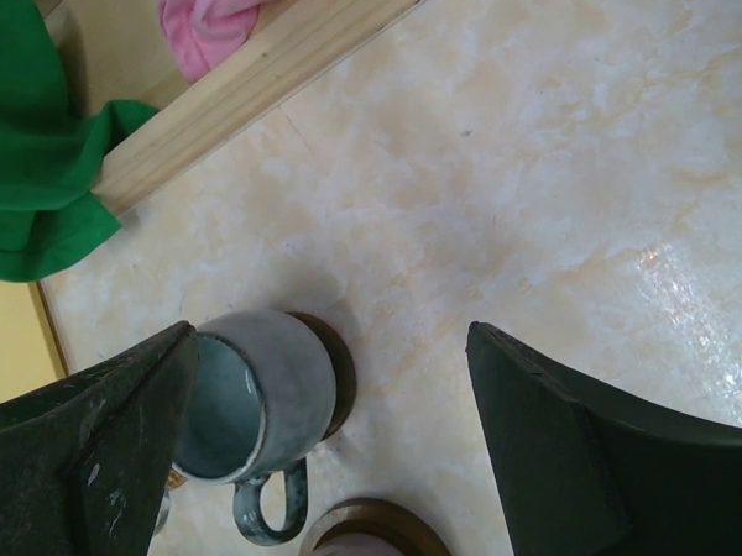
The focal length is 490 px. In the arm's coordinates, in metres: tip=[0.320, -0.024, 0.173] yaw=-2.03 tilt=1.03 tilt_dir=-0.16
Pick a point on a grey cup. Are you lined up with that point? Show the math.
Grey cup: pixel (261, 400)
Where the gripper would land if lowered straight down: (453, 317)
Error right in the picture ≈ -0.074 m
Error up in the picture ≈ -0.041 m
Picture right, in the arm's axes = (cos(yaw), sin(yaw)) = (cos(-2.03), sin(-2.03)) = (-0.443, -0.896)
Picture up, in the arm's axes = (-sin(yaw), cos(yaw)) = (0.896, -0.443)
Move = error right × picture right + error up × picture up = -0.074 × (-0.443, -0.896) + (-0.041) × (0.896, -0.443) = (-0.004, 0.084) m
Goal = tip + move = (0.320, -0.024) + (-0.004, 0.084) = (0.316, 0.060) m
Length of the move = √((-0.004)² + 0.084²) = 0.084 m
Lined up (within 0.02 m)? 0.084 ≥ 0.02, so no
